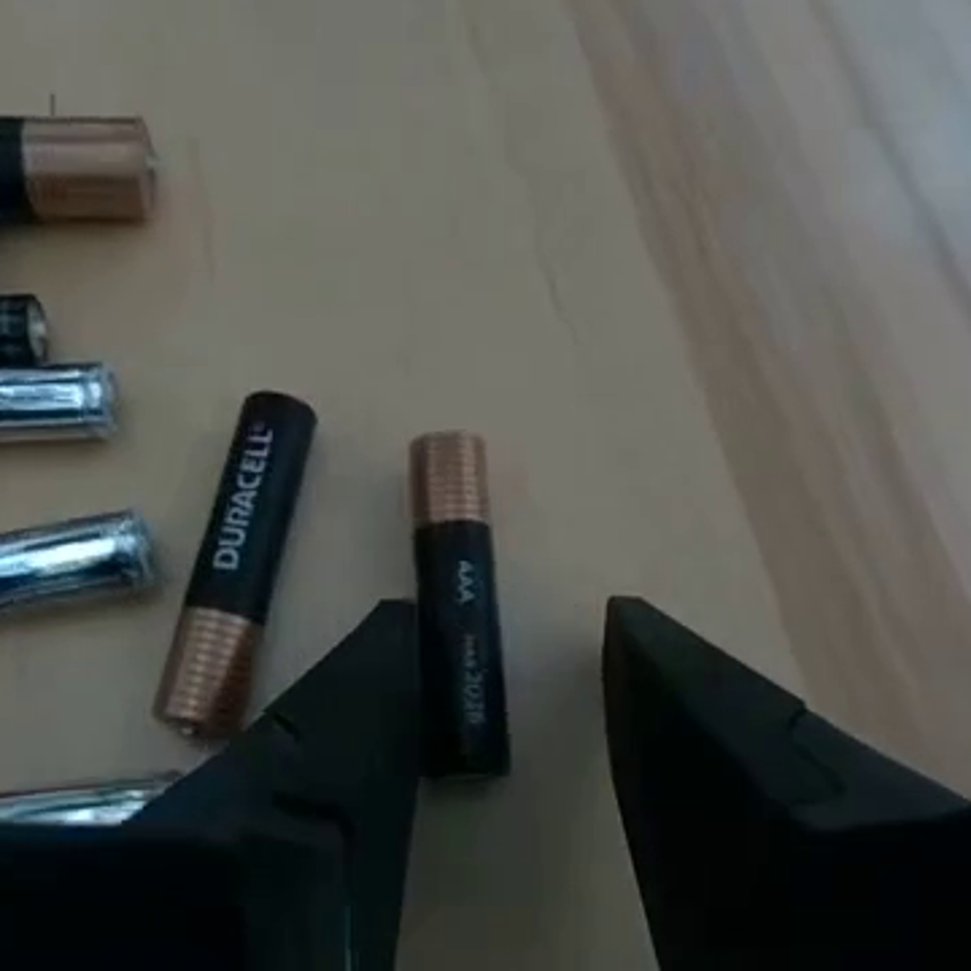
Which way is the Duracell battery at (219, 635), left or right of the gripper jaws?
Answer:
Left.
